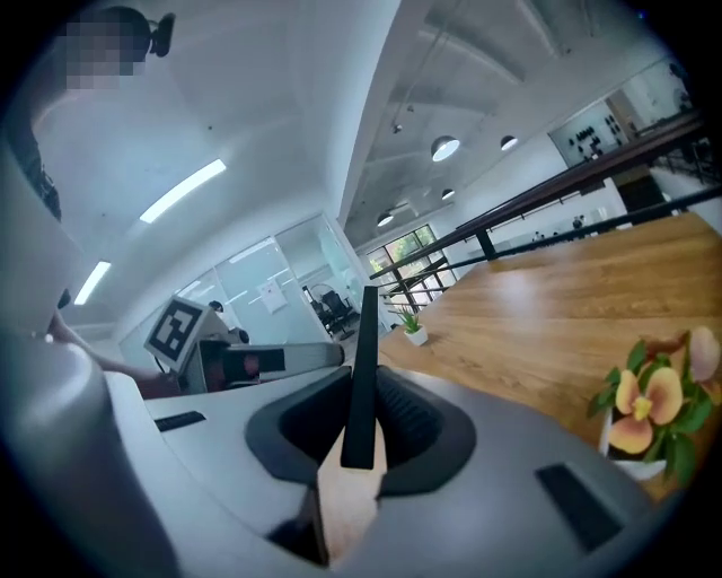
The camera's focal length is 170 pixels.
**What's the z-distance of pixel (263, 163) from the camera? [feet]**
6.7

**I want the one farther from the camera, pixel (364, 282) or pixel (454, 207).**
pixel (454, 207)

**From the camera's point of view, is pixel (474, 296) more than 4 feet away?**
no

